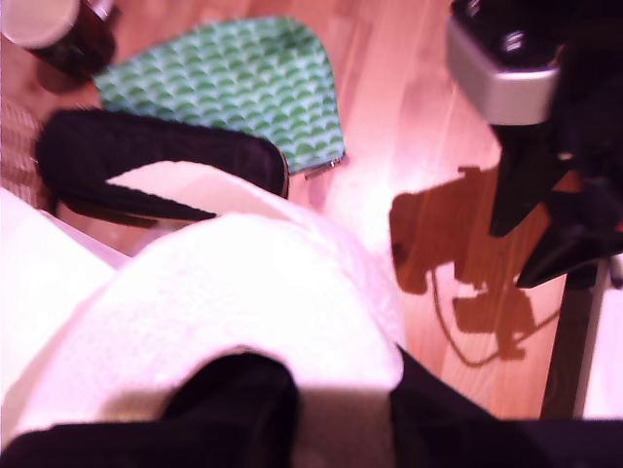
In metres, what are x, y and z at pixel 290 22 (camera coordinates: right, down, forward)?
(-0.025, -0.200, 0.409)

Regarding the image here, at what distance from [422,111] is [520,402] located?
0.917 feet

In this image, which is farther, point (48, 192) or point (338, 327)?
point (48, 192)

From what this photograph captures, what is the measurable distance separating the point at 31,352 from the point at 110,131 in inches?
7.93

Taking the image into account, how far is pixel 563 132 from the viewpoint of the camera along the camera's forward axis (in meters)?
0.21

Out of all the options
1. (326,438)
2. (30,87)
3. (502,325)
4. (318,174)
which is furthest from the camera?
(30,87)

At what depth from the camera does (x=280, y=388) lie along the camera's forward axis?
0.09 m

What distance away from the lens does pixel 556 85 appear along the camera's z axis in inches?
6.44

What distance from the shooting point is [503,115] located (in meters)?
0.17

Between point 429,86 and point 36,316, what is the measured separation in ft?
1.35

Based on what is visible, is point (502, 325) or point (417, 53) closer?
point (502, 325)

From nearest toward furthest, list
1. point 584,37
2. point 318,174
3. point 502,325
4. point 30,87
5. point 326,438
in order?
point 326,438, point 584,37, point 502,325, point 318,174, point 30,87

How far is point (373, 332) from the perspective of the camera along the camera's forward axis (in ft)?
0.29

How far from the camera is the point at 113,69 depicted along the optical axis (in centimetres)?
41.7

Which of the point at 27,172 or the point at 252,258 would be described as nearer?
the point at 252,258

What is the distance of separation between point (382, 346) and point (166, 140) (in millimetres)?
354

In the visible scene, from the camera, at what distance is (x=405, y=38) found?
0.45 meters

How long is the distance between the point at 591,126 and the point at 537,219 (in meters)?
0.22

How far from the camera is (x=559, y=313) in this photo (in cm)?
38.8

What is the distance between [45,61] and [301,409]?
19.66 inches

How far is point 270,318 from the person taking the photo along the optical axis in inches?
3.48

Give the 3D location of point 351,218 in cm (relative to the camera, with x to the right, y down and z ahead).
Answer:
(3.3, -2.0, 42.5)

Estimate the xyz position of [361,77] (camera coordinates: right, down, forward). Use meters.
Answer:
(0.044, -0.164, 0.448)
